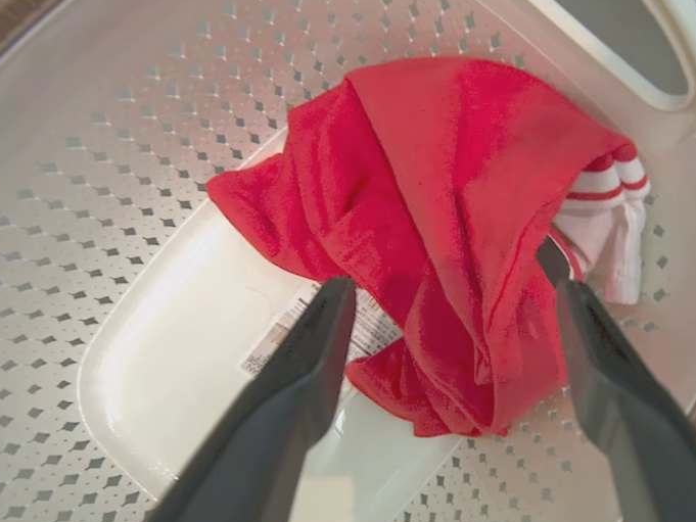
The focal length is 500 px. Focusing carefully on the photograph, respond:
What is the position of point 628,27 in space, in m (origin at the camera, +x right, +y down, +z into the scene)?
(0.091, -0.077, 0.150)

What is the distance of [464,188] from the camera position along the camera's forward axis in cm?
18.0

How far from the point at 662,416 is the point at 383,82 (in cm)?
17.1

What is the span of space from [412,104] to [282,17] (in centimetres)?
6.3

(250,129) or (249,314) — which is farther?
(249,314)

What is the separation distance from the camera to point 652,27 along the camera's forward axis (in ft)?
0.470

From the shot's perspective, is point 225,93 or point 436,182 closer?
point 436,182

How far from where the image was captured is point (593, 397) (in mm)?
75

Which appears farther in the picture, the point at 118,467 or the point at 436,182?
the point at 118,467

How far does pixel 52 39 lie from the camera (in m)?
0.159

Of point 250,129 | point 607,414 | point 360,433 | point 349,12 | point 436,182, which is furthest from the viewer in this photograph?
point 360,433

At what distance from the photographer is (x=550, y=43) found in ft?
0.594

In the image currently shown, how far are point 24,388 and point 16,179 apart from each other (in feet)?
0.319

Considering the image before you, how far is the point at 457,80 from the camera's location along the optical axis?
0.636ft

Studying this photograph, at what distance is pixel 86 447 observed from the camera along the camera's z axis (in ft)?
0.847

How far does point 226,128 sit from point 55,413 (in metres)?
0.150

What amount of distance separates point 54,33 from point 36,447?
17.1 cm

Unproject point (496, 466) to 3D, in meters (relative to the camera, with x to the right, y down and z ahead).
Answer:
(0.072, 0.101, 0.236)

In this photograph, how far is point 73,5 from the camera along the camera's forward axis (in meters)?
0.156

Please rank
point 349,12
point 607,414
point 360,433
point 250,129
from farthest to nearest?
point 360,433 > point 250,129 > point 349,12 > point 607,414

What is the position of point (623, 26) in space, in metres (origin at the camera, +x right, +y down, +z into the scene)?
(0.090, -0.078, 0.151)

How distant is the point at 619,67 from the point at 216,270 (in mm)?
226

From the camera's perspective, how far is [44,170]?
0.189 meters
